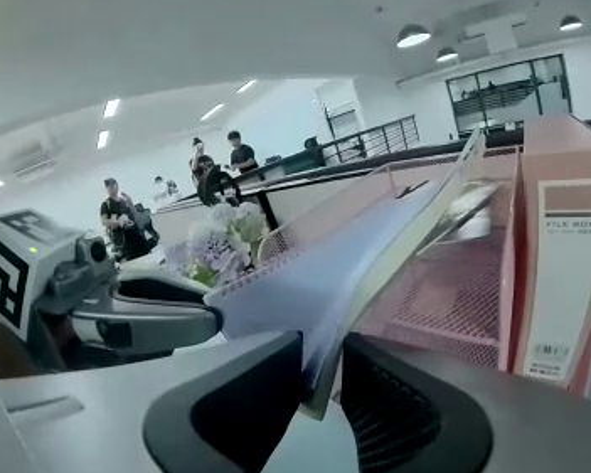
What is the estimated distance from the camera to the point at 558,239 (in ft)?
0.37

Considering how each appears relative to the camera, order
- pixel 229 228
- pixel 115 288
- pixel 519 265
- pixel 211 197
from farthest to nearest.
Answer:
pixel 211 197 > pixel 229 228 > pixel 115 288 > pixel 519 265

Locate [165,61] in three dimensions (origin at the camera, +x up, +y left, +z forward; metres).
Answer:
(1.767, 1.403, 2.162)

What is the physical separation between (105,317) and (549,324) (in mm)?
323

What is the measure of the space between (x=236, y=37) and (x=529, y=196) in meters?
3.43

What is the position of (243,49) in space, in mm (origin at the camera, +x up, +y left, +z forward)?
(2268, 700, 2633)

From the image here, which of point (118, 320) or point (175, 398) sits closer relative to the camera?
point (175, 398)

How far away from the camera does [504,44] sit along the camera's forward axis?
11.443 ft

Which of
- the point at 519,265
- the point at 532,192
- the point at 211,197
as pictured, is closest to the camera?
the point at 532,192

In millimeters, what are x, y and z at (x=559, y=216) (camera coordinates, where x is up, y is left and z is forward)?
(8, -162, 108)

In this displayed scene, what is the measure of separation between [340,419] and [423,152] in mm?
608

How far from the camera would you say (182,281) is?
23.1 cm

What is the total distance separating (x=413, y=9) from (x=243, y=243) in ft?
18.27

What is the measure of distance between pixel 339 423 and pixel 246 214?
36.7 cm

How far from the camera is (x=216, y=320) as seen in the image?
0.18 m

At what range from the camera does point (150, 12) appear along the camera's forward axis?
178.8 cm

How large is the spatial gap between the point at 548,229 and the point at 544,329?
9.1 centimetres

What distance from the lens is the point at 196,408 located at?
0.203 ft

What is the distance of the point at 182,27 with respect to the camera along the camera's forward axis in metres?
2.06

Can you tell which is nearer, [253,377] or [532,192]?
[253,377]

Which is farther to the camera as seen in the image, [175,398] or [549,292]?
[549,292]

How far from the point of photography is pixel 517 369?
0.573 ft

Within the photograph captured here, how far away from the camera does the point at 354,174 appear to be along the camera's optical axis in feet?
2.29
